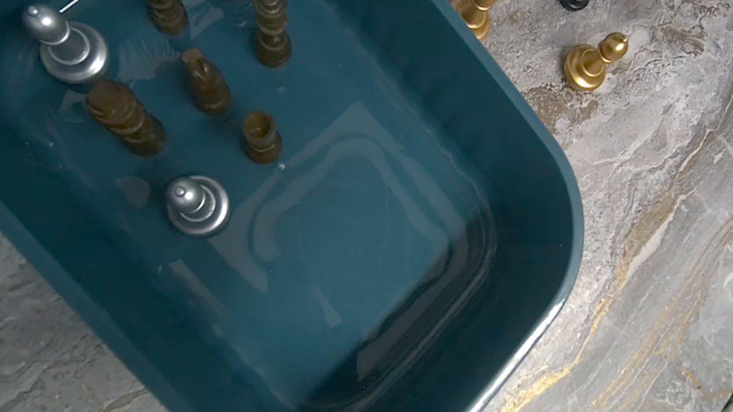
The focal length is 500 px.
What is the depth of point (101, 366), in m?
0.205
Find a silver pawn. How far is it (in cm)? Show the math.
Position in the image: (72, 45)
Endpoints: (49, 72), (74, 22)
Span in pixels = √((74 − 49)² + (72 − 22)²) = 56 px
True span ≈ 2.2 cm
Distance from the camera = focal length × true span / span in pixels = 500 × 2.2 / 56 = 19.6 cm
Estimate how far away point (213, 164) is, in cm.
22.4
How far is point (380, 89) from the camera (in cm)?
24.9
